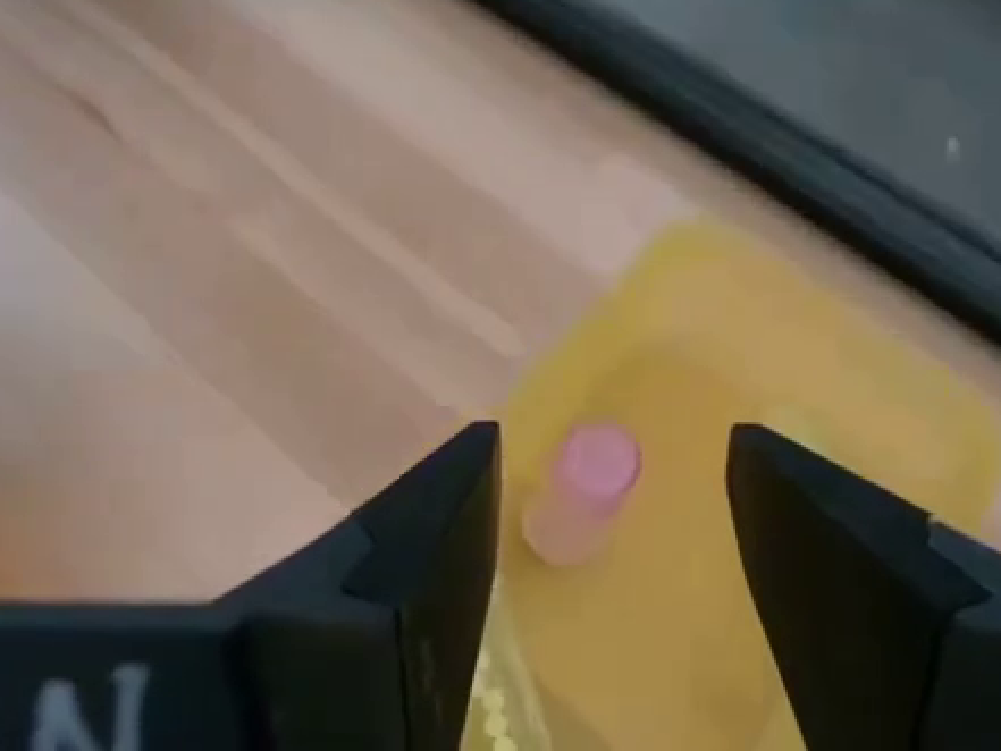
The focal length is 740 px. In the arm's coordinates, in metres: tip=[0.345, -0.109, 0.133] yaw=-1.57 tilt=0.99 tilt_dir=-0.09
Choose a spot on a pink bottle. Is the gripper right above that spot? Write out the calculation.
Pink bottle: at (577, 502)
Spot straight below the gripper: (515, 671)
Offset right in the image: about 0.011 m
Offset up in the image: about 0.033 m
Image right, in the arm's axes = (cos(yaw), sin(yaw)) = (cos(-1.57), sin(-1.57)) = (0.001, -1.000)
Image up, in the arm's axes = (-sin(yaw), cos(yaw)) = (1.000, 0.001)
Move = offset right * image right + offset up * image up = 0.011 * (0.001, -1.000) + 0.033 * (1.000, 0.001) = (0.033, -0.011) m
Target = tip + move = (0.345, -0.109) + (0.033, -0.011) = (0.378, -0.120) m
Length of the move = sqrt(0.033^2 + (-0.011)^2) = 0.035 m
Lined up (within 0.02 m)? 0.035 >= 0.02, so no
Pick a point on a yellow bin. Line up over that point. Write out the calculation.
Yellow bin: at (718, 343)
Spot straight below the gripper: (515, 671)
Offset right in the image: about 0.081 m
Offset up in the image: about 0.130 m
Image right, in the arm's axes = (cos(yaw), sin(yaw)) = (cos(-1.57), sin(-1.57)) = (0.001, -1.000)
Image up, in the arm's axes = (-sin(yaw), cos(yaw)) = (1.000, 0.001)
Move = offset right * image right + offset up * image up = 0.081 * (0.001, -1.000) + 0.130 * (1.000, 0.001) = (0.130, -0.081) m
Target = tip + move = (0.345, -0.109) + (0.130, -0.081) = (0.475, -0.190) m
Length of the move = sqrt(0.130^2 + (-0.081)^2) = 0.153 m
Already lined up (within 0.02 m)? 0.153 >= 0.02, so no
